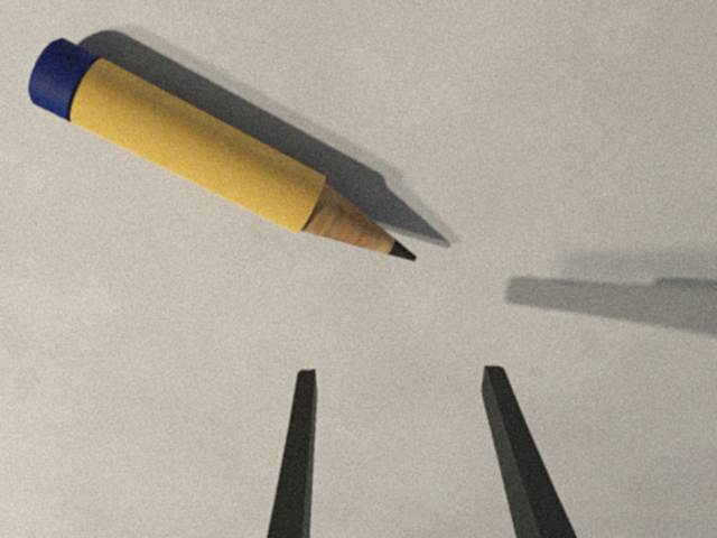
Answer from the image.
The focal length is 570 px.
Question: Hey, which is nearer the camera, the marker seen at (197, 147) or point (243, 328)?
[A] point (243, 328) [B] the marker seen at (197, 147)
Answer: [B] the marker seen at (197, 147)

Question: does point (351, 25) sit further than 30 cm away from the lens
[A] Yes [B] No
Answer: [B] No

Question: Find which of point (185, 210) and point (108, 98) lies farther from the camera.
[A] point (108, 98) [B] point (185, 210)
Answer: [B] point (185, 210)

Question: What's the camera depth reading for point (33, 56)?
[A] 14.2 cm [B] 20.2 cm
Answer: [A] 14.2 cm

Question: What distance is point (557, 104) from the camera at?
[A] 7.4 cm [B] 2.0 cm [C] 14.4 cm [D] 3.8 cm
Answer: [C] 14.4 cm

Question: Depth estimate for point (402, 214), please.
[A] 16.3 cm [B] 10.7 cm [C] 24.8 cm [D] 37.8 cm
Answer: [A] 16.3 cm

